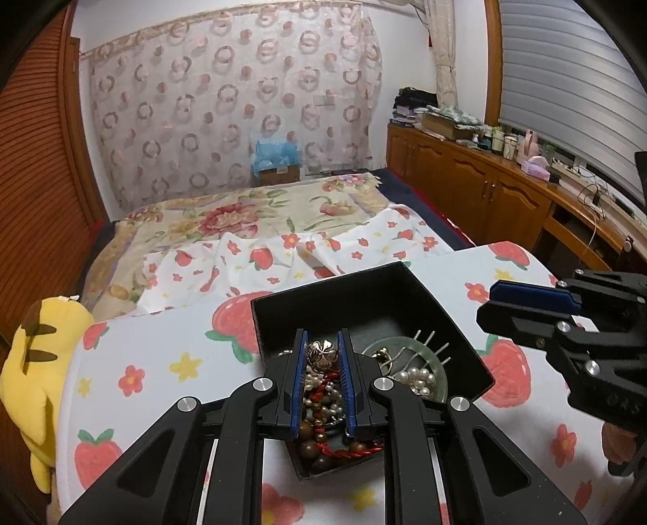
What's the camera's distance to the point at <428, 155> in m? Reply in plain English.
The depth is 1.53 m.
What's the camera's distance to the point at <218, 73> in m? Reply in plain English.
The depth is 1.22 m.
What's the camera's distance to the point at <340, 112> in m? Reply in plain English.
The depth is 1.67 m.
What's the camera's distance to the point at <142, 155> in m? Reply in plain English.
The depth is 1.37 m.
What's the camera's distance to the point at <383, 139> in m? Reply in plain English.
The depth is 1.94 m.
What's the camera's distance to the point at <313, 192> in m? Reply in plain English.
The depth is 1.15 m.
